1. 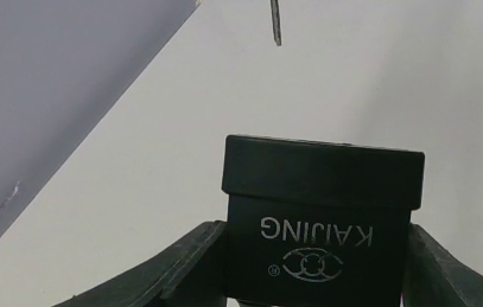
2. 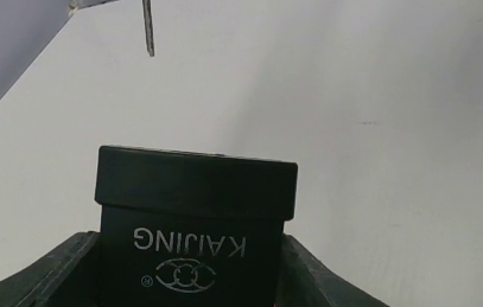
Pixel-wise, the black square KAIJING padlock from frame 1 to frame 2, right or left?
Left.
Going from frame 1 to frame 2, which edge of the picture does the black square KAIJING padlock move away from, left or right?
Right.
